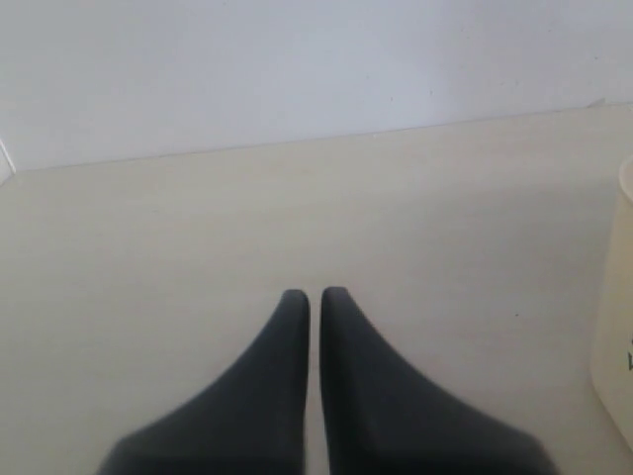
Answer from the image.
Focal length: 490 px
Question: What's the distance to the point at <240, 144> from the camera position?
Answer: about 69.9 cm

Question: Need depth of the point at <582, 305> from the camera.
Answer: about 36.3 cm

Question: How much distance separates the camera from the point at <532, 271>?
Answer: about 40.0 cm

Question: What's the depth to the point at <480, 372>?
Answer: about 32.5 cm

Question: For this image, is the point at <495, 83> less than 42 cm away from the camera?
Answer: nope

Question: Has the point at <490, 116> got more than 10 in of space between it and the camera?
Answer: yep

